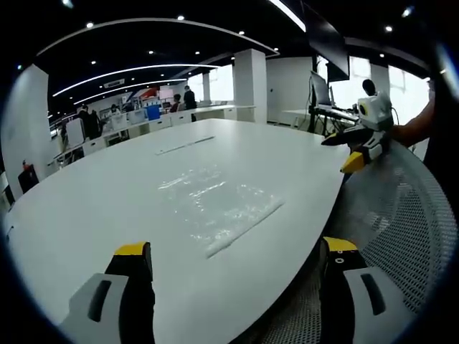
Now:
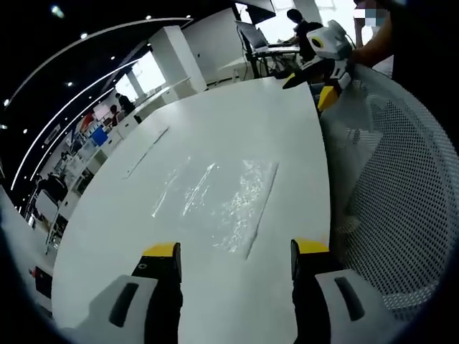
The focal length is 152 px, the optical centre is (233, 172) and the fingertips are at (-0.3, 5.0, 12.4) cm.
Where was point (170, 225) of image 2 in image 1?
[165, 207]
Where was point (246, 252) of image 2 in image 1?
[211, 253]
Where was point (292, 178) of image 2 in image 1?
[287, 219]
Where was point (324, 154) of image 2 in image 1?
[329, 211]
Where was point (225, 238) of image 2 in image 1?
[203, 235]
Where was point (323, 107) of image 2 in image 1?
[347, 170]
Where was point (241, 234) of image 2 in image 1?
[218, 238]
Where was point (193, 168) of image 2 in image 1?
[212, 175]
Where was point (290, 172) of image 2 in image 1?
[289, 213]
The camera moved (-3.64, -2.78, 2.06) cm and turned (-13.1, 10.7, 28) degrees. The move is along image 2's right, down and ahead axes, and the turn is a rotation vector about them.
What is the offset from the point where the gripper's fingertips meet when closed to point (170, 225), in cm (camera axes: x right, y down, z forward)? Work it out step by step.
In image 1: (165, 207)
Lens distortion: too large to triangulate
Depth: about 25.2 cm
Right of the camera: about -11.7 cm
Down from the camera: about 9.8 cm
Offset = (right, down, depth) - fingertips = (-11.7, 9.8, 25.2) - (-0.3, 5.0, 12.4) = (-11.4, 4.8, 12.8) cm
Between the fingers? no
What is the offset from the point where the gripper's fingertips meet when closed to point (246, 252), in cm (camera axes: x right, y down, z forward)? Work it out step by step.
In image 1: (211, 253)
Lens distortion: large, but it mostly cancels out here
With the camera's turn undone = (211, 253) rotated by (13.1, -10.7, -28) degrees = (216, 222)
Disparity in x = 216 - 246 = -30 px
Pixels from centre = 216 - 233 = -17 px
Depth = (focal length * move right - pixels from centre * move ahead) / disparity = (152 * (-3.64) - (-17) * 2.06) / (-30) = (-553.28 - (-35.02)) / (-30) = -518.26 / (-30) = 17.3 cm
Right of the camera: about 1.6 cm
Down from the camera: about 10.2 cm
Offset = (right, down, depth) - fingertips = (1.6, 10.2, 17.3) - (-0.3, 5.0, 12.4) = (1.9, 5.2, 4.9) cm
Between the fingers? no
